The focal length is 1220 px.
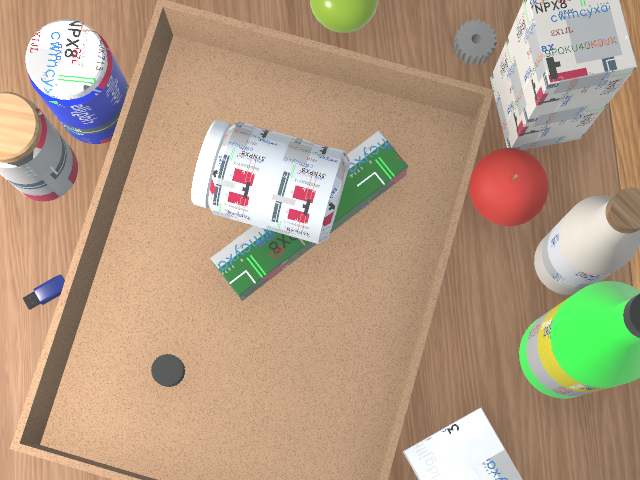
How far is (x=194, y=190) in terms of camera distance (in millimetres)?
991

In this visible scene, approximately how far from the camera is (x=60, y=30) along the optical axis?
3.187 feet

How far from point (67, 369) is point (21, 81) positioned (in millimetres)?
269

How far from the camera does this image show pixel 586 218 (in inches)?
36.20

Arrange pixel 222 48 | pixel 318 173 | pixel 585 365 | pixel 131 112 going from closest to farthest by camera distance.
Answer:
pixel 585 365
pixel 318 173
pixel 131 112
pixel 222 48

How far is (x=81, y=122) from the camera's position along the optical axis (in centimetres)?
102.9

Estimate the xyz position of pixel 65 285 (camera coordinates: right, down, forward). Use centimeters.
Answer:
(-21.1, 3.8, 100.6)

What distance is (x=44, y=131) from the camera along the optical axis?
97.0 cm

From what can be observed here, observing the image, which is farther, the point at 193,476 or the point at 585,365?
the point at 193,476

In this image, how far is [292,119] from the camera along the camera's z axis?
1105mm

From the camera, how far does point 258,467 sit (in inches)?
41.30

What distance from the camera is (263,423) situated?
3.464ft

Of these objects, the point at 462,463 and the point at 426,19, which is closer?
the point at 462,463

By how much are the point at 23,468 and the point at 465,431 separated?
38.2cm

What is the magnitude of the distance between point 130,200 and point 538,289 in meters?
0.373

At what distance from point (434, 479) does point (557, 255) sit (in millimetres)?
216

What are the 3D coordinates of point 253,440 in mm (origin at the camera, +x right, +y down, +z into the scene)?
(-58, 174, 1053)
